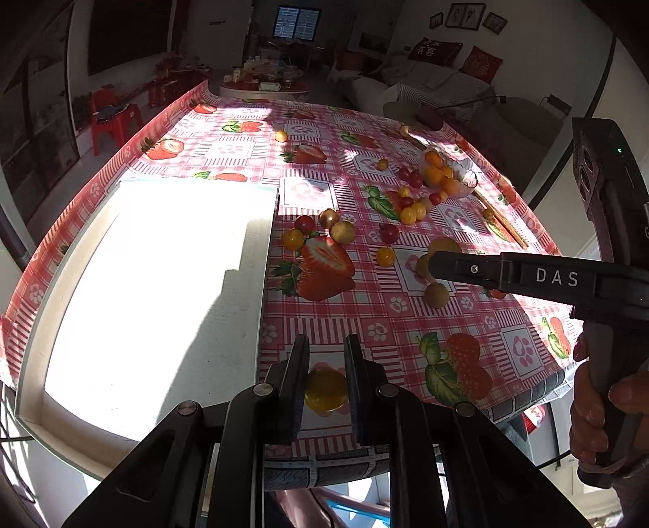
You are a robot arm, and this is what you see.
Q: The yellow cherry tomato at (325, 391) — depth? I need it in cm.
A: Its depth is about 11 centimeters.
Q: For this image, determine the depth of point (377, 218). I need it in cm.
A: Maybe 32 centimeters.
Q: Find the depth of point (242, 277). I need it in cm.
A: Around 22 centimeters.
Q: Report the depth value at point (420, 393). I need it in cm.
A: I'd say 19 centimeters.
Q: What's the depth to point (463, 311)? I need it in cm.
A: Roughly 25 centimeters from the viewpoint.
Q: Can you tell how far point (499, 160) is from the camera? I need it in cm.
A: It's about 98 centimeters away.
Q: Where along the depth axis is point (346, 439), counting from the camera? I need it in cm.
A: About 15 centimeters.
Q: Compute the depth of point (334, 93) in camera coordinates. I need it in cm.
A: It's about 273 centimeters away.
